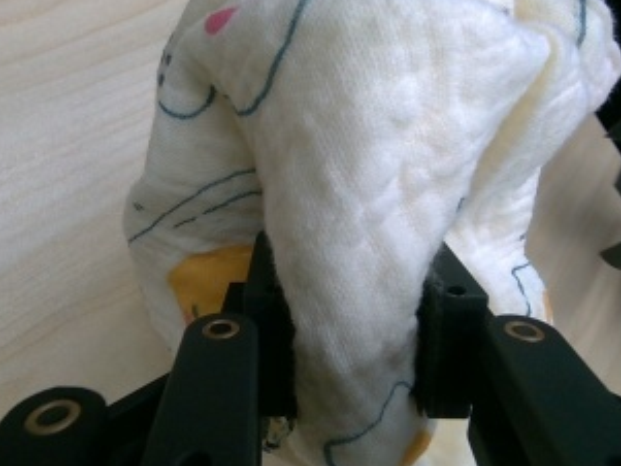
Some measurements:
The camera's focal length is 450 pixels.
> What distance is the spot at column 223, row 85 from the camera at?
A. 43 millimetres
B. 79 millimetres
B.
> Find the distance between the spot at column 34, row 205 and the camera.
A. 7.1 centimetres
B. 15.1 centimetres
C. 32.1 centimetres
B.
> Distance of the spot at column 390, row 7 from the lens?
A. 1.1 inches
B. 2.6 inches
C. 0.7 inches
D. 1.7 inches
B.
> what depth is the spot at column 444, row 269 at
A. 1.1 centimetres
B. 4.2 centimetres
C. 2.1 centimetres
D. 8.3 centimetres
D.
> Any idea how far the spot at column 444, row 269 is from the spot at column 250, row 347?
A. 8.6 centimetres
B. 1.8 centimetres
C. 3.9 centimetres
C.
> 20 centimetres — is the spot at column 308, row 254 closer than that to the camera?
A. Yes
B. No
A.
